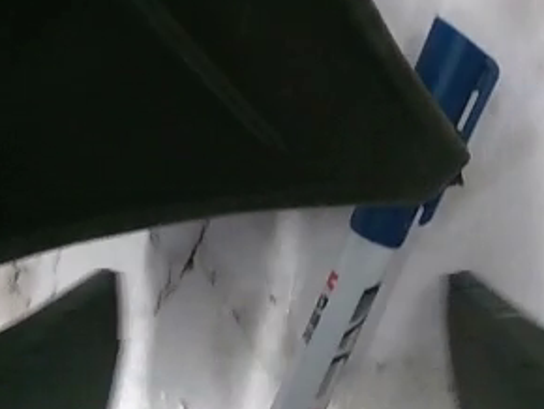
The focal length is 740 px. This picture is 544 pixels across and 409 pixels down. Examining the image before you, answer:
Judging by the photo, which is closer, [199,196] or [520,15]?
[199,196]

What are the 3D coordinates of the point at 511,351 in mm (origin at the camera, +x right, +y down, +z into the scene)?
(34, 21, 101)

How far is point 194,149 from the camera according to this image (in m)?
0.10

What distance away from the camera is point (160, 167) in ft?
0.34

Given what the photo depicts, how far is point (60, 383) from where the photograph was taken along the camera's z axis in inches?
4.52

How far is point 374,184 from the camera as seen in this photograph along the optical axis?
0.402 ft

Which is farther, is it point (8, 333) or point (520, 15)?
point (520, 15)

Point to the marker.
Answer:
(340,359)

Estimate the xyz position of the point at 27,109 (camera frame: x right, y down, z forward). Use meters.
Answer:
(-0.029, -0.011, 0.090)

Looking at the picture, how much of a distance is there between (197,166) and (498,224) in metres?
0.07

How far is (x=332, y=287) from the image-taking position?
0.14 meters

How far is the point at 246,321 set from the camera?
0.16 metres

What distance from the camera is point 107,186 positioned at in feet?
0.33

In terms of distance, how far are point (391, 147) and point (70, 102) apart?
0.05 meters

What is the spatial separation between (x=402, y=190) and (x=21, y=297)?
0.322 ft

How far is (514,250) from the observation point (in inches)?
5.79

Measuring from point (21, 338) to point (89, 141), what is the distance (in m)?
0.03
